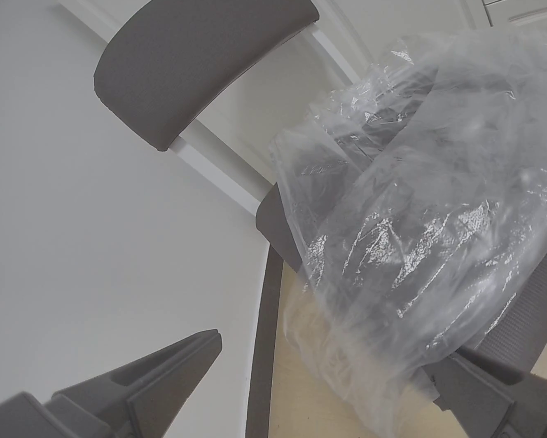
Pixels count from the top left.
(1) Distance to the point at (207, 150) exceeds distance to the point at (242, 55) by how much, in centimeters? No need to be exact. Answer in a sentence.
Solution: The point at (207, 150) is farther from the camera than the point at (242, 55) by 36 centimetres.
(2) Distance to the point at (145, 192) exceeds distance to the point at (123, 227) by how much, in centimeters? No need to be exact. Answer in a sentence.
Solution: The point at (145, 192) is farther from the camera than the point at (123, 227) by 9 centimetres.
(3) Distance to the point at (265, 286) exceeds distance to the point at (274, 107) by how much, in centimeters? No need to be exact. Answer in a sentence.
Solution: The point at (265, 286) is farther from the camera than the point at (274, 107) by 28 centimetres.
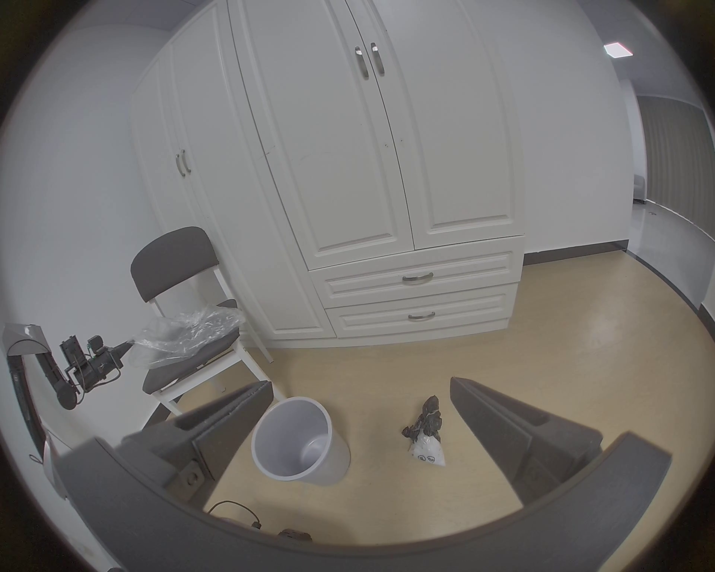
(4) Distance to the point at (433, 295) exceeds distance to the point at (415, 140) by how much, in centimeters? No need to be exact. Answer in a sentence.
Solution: The point at (433, 295) is farther from the camera than the point at (415, 140) by 25 centimetres.
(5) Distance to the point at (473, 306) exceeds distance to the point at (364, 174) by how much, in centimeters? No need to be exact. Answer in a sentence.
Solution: The point at (473, 306) is farther from the camera than the point at (364, 174) by 17 centimetres.
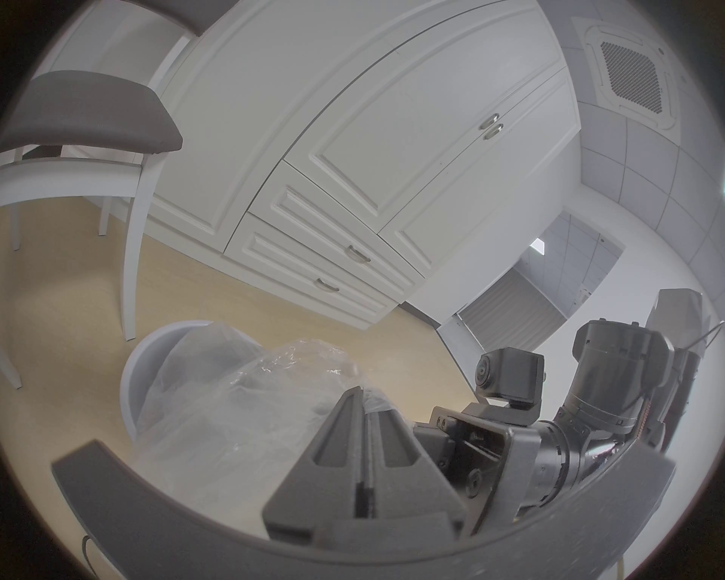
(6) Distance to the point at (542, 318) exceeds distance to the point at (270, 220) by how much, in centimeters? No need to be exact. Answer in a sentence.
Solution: The point at (542, 318) is farther from the camera than the point at (270, 220) by 415 centimetres.
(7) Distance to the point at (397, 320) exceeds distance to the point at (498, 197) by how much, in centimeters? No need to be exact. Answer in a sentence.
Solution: The point at (397, 320) is farther from the camera than the point at (498, 197) by 93 centimetres.
